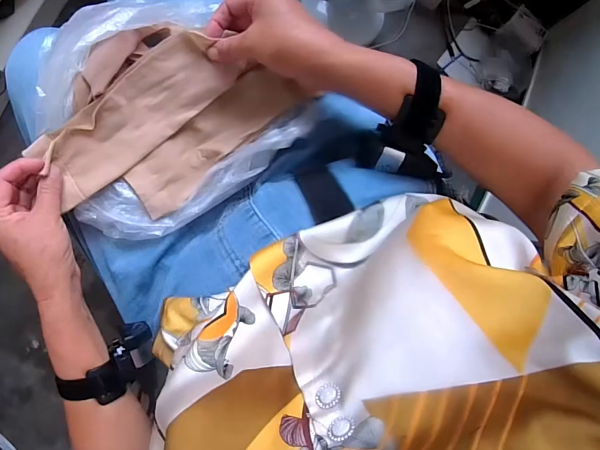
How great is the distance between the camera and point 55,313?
304mm

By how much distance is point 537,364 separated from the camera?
7.05 inches

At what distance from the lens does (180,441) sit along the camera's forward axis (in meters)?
0.229

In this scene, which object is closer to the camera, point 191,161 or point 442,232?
point 442,232

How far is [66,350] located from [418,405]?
0.921ft

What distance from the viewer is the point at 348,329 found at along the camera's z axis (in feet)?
0.804

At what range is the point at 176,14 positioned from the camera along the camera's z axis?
32.7 centimetres

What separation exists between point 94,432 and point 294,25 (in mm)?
385

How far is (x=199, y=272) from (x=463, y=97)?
10.09 inches

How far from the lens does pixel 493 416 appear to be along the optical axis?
0.170 m

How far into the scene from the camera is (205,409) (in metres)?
0.244

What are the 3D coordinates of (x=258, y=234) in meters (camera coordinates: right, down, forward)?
(-0.032, 0.007, 0.327)

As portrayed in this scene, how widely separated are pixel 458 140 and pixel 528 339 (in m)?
0.171

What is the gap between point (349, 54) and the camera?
29.8 centimetres

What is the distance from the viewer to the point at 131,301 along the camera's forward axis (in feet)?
1.296

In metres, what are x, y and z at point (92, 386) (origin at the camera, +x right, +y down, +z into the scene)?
(-0.174, 0.144, 0.319)

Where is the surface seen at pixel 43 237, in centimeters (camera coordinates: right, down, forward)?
(-20.8, 1.0, 30.0)

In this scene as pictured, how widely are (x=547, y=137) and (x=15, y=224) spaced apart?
1.438ft

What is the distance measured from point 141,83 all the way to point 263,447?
32.1 centimetres
